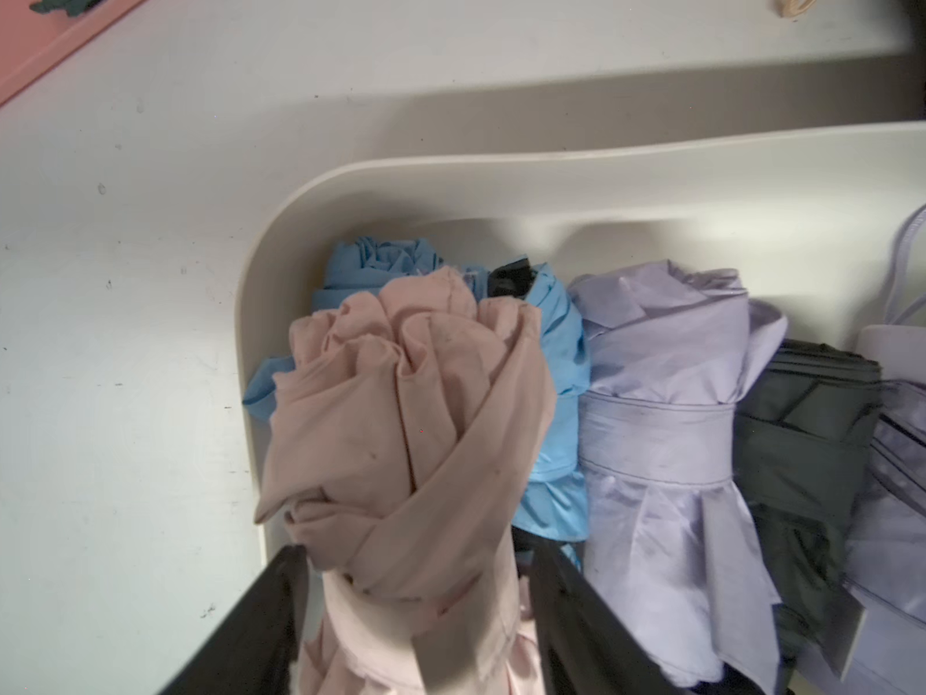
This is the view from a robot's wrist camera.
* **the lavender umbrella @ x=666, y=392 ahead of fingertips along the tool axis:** 2 in
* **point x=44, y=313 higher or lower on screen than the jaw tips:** Higher
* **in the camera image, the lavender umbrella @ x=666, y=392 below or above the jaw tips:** Above
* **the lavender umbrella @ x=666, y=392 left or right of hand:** Right
